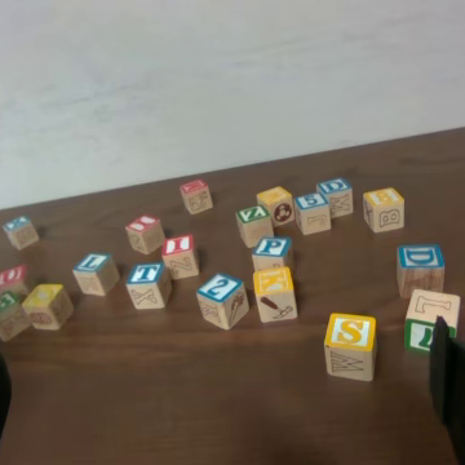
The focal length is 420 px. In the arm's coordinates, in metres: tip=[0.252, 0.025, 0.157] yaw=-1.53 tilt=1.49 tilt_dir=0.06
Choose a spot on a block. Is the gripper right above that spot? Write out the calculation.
Block: pixel (351, 328)
Spot straight below the gripper: below the image
Offset right in the image ≈ 0.062 m
Offset up in the image ≈ 0.143 m
Image right, in the arm's axes = (cos(yaw), sin(yaw)) = (cos(-1.53), sin(-1.53)) = (0.041, -0.999)
Image up, in the arm's axes = (-sin(yaw), cos(yaw)) = (0.999, 0.041)
Move = offset right · image right + offset up · image up = 0.062 · (0.041, -0.999) + 0.143 · (0.999, 0.041) = (0.145, -0.056) m
Goal = tip + move = (0.252, 0.025) + (0.145, -0.056) = (0.397, -0.031) m
Length of the move = √(0.145² + (-0.056)²) = 0.155 m
Lined up (within 0.02 m)? 0.155 ≥ 0.02, so no
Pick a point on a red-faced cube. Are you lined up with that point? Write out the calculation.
Red-faced cube: pixel (180, 256)
Spot straight below the gripper: below the image
Offset right in the image ≈ -0.065 m
Offset up in the image ≈ 0.272 m
Image right, in the arm's axes = (cos(yaw), sin(yaw)) = (cos(-1.53), sin(-1.53)) = (0.041, -0.999)
Image up, in the arm's axes = (-sin(yaw), cos(yaw)) = (0.999, 0.041)
Move = offset right · image right + offset up · image up = -0.065 · (0.041, -0.999) + 0.272 · (0.999, 0.041) = (0.269, 0.076) m
Goal = tip + move = (0.252, 0.025) + (0.269, 0.076) = (0.521, 0.101) m
Length of the move = √(0.269² + 0.076²) = 0.280 m
Lined up (within 0.02 m)? 0.280 ≥ 0.02, so no
